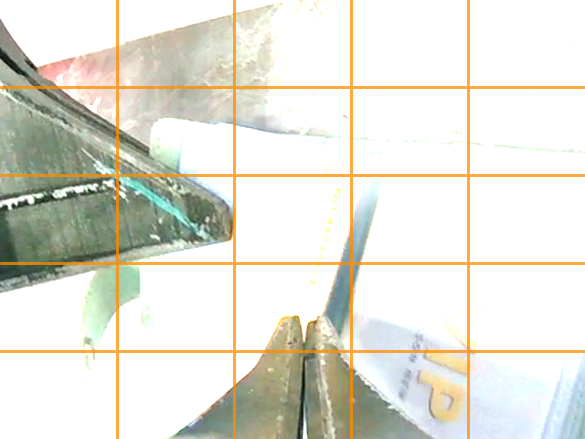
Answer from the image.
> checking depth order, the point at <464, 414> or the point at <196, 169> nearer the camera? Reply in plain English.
Should be the point at <464, 414>.
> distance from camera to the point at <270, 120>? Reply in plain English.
The depth is 20.3 centimeters.
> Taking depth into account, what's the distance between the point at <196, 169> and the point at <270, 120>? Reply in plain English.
Estimated: 2.9 centimeters.
